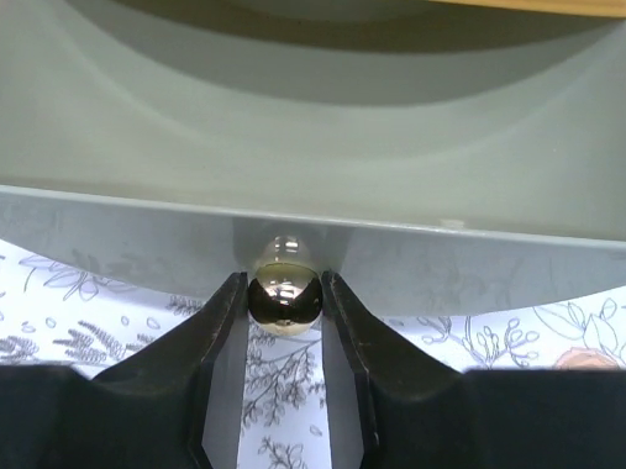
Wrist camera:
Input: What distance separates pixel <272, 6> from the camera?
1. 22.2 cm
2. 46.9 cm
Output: 1
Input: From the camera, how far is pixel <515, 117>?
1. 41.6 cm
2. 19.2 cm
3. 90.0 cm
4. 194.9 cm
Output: 2
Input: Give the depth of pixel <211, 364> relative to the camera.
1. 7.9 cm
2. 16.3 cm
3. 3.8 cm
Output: 1
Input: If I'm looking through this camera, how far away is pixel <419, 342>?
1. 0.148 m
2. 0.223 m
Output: 2
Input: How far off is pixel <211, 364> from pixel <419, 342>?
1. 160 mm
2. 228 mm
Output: 1
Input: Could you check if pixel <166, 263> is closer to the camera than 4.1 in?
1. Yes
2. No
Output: 2
